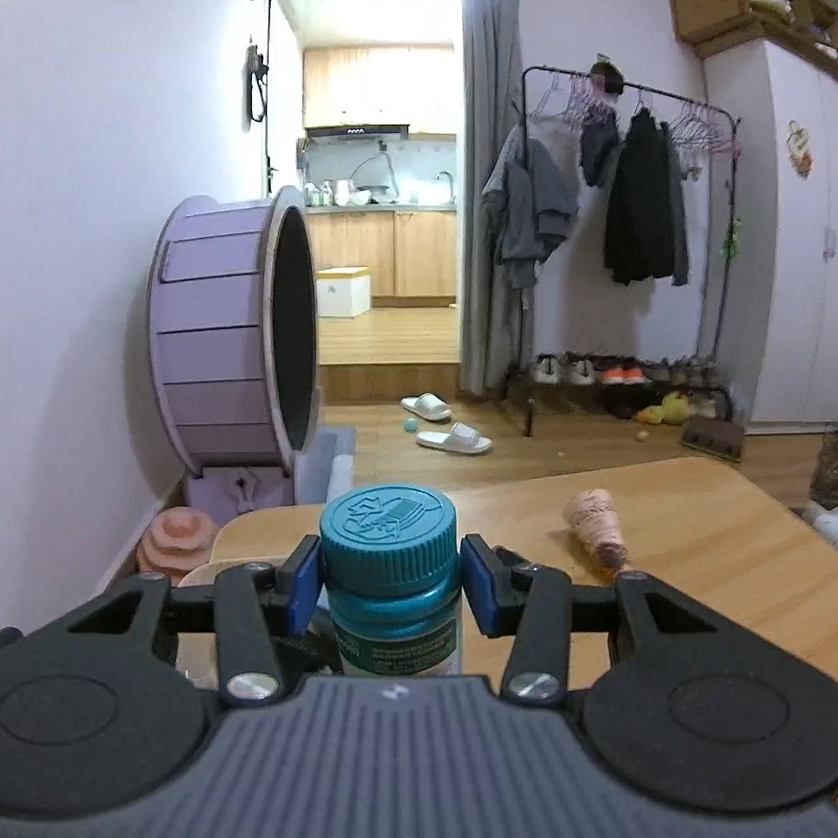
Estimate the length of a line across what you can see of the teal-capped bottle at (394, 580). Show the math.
Real span ~ 3.8 cm
Opposite edges: (327, 587), (460, 575)
Span in pixels = sqrt((460 - 327)**2 + (587 - 575)**2) = 134 px
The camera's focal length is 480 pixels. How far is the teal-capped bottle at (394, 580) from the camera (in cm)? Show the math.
Distance from the camera = focal length * real span / span in pixels = 480 * 3.8 / 134 = 13.6 cm
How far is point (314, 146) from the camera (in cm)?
328.0
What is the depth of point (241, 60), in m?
1.576
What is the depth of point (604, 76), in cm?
150.3
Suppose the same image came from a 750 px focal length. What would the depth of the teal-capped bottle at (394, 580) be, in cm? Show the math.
Distance from the camera = focal length * real span / span in pixels = 750 * 3.8 / 134 = 21.3 cm
